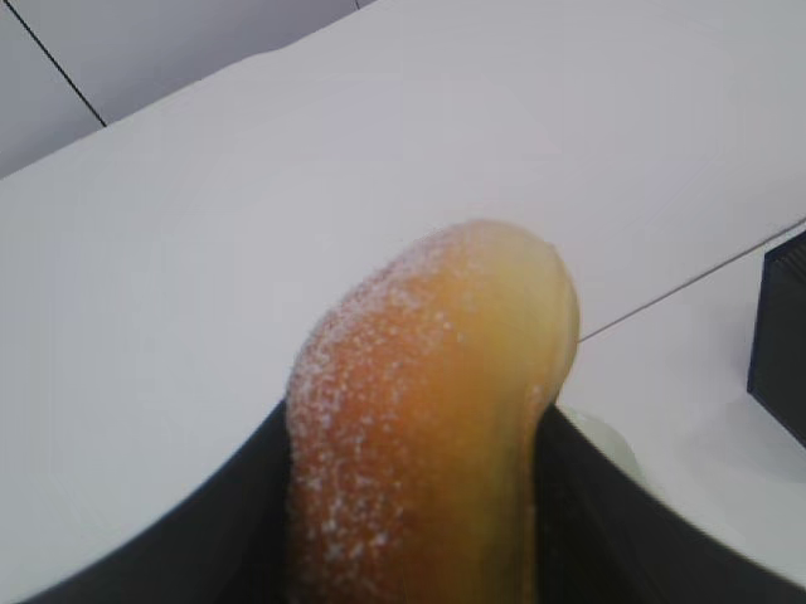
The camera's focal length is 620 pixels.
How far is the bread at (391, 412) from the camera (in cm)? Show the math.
Physical span ≈ 4.4 cm
Edges: (289, 412), (543, 412)
Apparent span = 543 − 289 = 254 px
Depth = focal length × physical span ÷ apparent span = 620 × 4.4 ÷ 254 = 10.7 cm
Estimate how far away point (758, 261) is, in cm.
37.4
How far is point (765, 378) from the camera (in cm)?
30.5
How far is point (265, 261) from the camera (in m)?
0.526
